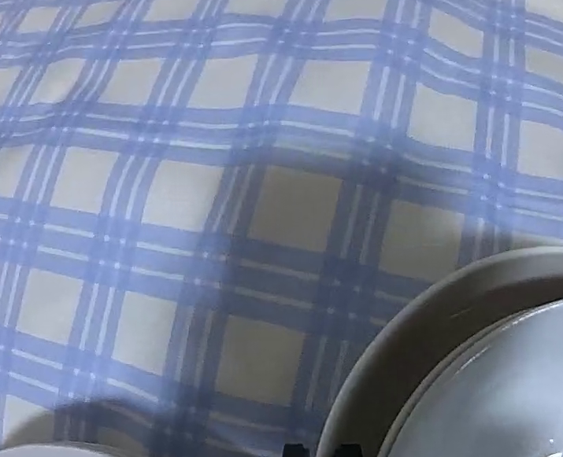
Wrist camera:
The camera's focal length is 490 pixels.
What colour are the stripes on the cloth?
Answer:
Blue
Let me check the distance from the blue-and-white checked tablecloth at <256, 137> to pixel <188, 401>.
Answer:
108 millimeters
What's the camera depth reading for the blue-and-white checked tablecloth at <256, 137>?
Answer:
200 millimeters
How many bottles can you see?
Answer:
None
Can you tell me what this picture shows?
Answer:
It shows a slightly rumpled checked cloth with pale, rounded dishware partly visible at the bottom left and bottom right.
